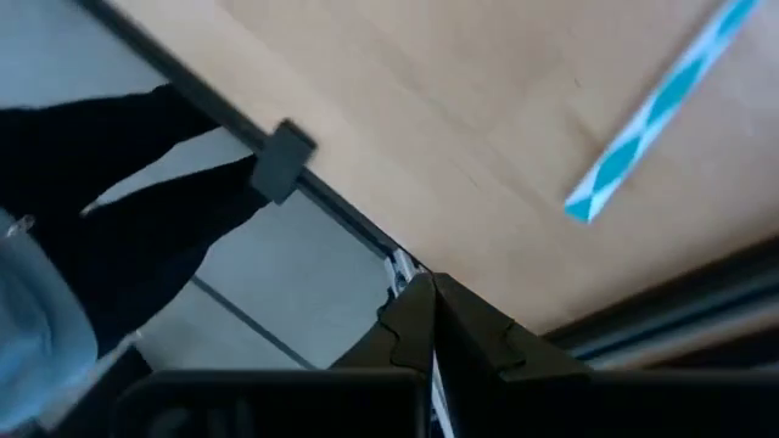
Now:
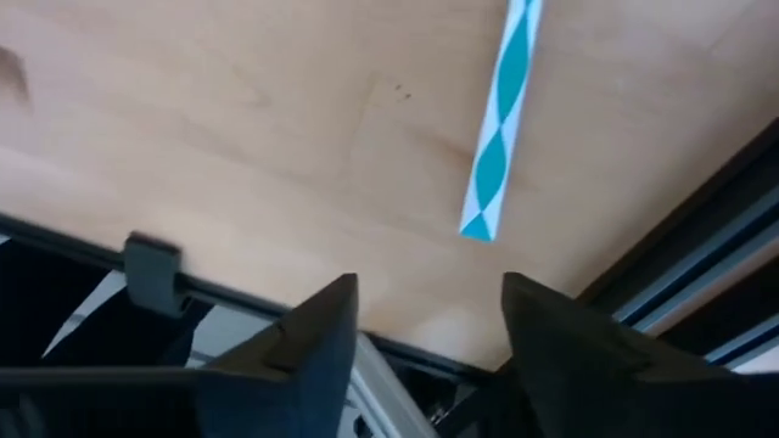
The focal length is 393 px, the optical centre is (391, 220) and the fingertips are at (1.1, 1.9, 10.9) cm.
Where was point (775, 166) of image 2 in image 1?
out of view
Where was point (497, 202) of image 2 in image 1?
[608, 191]
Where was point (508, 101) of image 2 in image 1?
[660, 113]
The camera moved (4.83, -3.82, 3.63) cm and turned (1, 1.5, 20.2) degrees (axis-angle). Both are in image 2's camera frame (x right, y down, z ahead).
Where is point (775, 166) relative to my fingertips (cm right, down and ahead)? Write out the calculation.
Same point in image 1: out of view, so can't triangulate
Estimated depth ≈ 13.3 cm
Right of the camera ≈ 13.2 cm
Down from the camera ≈ -1.9 cm
From the fingertips = (right, down, depth) − fingertips = (13.2, -1.9, 13.3) − (1.1, 1.9, 10.9) = (12.1, -3.8, 2.4) cm
Is that point where the fingertips would close? no
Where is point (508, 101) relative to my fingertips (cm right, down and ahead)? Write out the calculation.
Same point in image 1: (660, 113)
Lens distortion: small
Corrected for the turn = (660, 113) rotated by (-1, -1.5, -20.2) degrees = (593, 39)
Disparity in x = 593 − 508 = 85 px
Pixels from centre = 593 − 391 = 202 px
Depth = (focal length × move right − pixels from centre × move ahead) / disparity = (393 × 4.83 − 202 × 3.63) / 85 = (1898.19 − 733.26) / 85 = 1164.93 / 85 = 13.7 cm
Right of the camera = (x − centre x) × depth / focal length = (508 − 391) × 13.7 / 393 = 4.1 cm
Down from the camera = (y − centre y) × depth / focal length = (101 − 220) × 13.7 / 393 = -4.1 cm
From the fingertips = (right, down, depth) − fingertips = (4.1, -4.1, 13.7) − (1.1, 1.9, 10.9) = (3.0, -6.0, 2.8) cm
Is that point where the fingertips would close? no
